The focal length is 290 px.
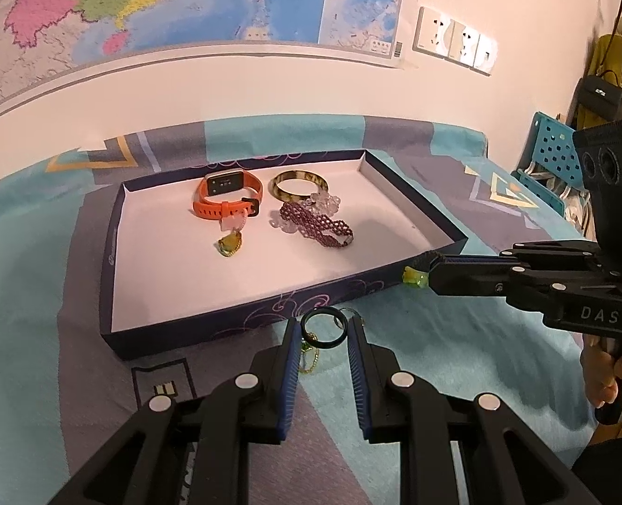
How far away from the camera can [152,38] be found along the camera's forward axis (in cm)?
24.0

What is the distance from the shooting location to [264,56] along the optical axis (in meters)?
0.322

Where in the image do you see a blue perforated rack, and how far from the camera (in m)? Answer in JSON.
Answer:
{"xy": [554, 152], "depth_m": 0.610}

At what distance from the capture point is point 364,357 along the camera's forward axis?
0.090m

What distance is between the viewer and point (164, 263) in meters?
0.214

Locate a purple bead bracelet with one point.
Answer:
[320,229]

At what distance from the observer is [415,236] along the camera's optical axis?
11.10 inches

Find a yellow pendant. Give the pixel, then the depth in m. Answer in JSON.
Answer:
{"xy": [229, 246], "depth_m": 0.227}

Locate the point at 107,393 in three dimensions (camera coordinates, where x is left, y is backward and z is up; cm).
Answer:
(12.8, -13.1, -8.8)

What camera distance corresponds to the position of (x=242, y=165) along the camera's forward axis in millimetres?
300

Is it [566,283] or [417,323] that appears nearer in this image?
[566,283]

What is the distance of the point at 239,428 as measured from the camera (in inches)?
2.43

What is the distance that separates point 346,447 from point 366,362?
0.285ft

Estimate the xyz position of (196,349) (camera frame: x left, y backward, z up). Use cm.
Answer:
(7.4, -16.8, -6.3)

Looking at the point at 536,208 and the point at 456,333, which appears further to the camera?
the point at 536,208

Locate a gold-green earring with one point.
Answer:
(307,359)

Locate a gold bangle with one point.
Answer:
(299, 185)

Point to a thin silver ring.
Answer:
[349,313]

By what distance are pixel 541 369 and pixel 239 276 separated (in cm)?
26.8

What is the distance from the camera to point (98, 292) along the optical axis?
0.183 m

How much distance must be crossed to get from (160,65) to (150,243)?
0.239 m

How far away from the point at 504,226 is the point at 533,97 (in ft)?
2.074

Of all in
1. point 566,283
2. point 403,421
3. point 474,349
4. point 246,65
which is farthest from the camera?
point 246,65
